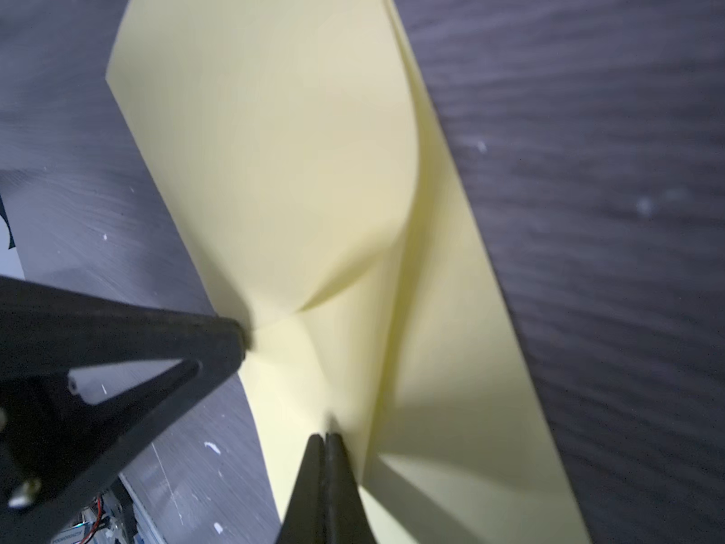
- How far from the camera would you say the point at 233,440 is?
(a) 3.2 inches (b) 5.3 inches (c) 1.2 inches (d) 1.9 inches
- b
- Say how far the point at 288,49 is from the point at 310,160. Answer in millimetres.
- 22 millimetres
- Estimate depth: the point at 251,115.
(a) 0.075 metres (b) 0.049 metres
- a
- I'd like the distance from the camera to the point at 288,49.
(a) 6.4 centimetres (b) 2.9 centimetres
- a
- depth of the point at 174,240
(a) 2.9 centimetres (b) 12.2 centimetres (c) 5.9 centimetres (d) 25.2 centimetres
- b
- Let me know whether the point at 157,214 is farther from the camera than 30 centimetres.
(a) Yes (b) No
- b
